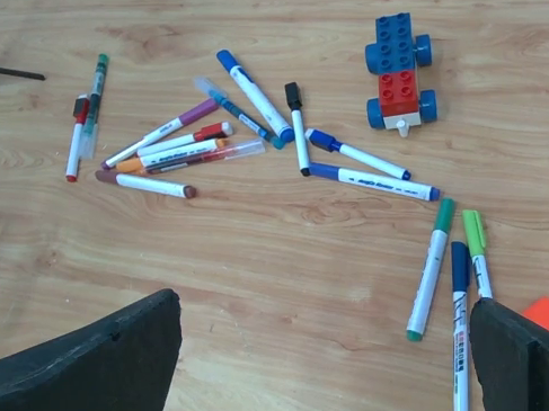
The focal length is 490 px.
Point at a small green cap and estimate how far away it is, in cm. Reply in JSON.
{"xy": [469, 215], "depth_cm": 39.6}
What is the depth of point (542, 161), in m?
0.408
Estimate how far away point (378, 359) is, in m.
0.387
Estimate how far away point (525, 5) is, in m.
0.463
